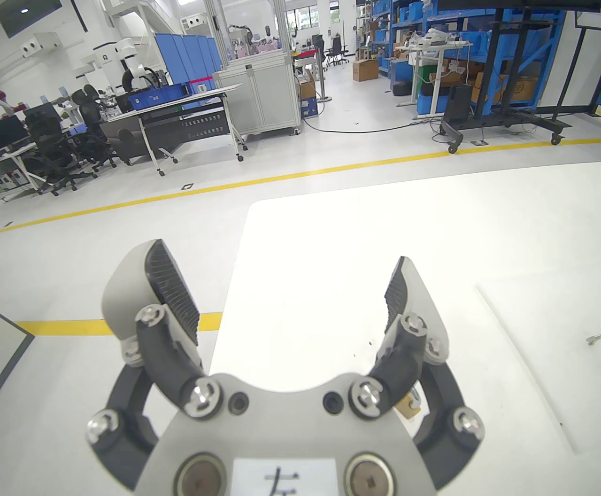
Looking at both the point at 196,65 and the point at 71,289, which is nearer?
the point at 71,289

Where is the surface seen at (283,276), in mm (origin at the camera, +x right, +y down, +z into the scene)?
(-15, 48, 375)

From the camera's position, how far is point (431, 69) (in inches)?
110.26

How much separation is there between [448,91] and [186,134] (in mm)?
3141

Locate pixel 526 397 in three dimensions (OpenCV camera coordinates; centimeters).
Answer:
(24.3, 15.5, 20.8)

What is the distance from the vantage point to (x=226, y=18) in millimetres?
2436

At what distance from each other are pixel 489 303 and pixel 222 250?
1.452m

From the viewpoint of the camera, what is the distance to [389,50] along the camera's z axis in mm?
4477

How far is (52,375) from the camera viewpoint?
1.095 m

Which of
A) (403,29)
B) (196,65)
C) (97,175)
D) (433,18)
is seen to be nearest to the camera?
(433,18)

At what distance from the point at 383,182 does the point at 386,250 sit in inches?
63.69

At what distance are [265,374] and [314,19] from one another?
8.087 metres

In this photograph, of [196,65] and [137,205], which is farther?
[196,65]

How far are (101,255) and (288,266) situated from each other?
2074 mm

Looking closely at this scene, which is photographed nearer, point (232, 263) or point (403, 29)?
point (232, 263)

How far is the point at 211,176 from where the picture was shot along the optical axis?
241.5 centimetres

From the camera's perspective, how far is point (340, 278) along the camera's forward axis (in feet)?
1.162

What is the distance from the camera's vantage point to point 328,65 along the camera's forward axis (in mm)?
6275

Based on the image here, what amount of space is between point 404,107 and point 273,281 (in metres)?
3.723

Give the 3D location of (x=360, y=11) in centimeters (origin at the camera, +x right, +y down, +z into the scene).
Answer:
(181.8, -627.6, 551.6)

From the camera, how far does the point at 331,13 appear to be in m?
5.472

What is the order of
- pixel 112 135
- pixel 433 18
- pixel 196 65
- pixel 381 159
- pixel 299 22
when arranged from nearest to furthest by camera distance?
1. pixel 381 159
2. pixel 433 18
3. pixel 112 135
4. pixel 196 65
5. pixel 299 22

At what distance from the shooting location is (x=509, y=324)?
0.260 m
